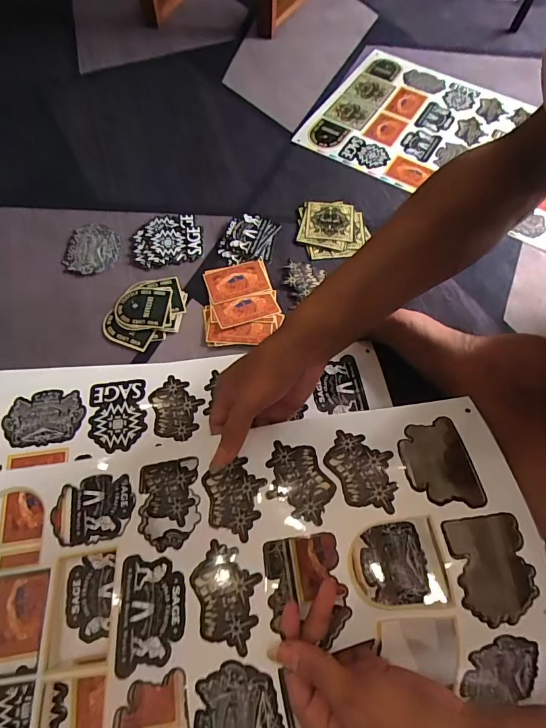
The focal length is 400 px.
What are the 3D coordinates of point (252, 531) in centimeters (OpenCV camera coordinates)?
(-1.7, 13.6, 32.1)

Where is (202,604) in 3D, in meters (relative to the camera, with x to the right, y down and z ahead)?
(-0.054, 0.183, 0.302)

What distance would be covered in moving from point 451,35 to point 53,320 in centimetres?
89.0

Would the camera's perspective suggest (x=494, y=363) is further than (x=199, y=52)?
No

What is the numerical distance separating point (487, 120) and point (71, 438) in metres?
0.796

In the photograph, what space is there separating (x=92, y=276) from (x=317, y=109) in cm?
45.5

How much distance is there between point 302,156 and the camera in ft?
2.093

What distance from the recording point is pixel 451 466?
0.431 meters

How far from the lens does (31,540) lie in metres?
0.356

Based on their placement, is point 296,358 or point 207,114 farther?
point 207,114

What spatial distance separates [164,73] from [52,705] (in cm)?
83.0

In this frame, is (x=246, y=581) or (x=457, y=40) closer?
(x=246, y=581)

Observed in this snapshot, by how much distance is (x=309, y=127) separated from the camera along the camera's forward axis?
640 mm

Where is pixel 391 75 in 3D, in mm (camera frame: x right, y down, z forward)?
(212, -517, 710)

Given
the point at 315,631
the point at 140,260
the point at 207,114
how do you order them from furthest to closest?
1. the point at 207,114
2. the point at 140,260
3. the point at 315,631

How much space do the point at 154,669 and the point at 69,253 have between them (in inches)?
19.00

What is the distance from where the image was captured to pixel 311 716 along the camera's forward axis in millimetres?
253

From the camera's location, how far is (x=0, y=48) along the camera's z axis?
62.0 cm

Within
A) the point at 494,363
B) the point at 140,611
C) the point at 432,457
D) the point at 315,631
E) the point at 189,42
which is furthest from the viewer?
the point at 189,42

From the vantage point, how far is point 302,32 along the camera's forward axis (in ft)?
2.331

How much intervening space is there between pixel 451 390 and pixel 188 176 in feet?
1.558

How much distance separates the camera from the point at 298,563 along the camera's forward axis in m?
0.359

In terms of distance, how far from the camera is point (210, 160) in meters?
0.602
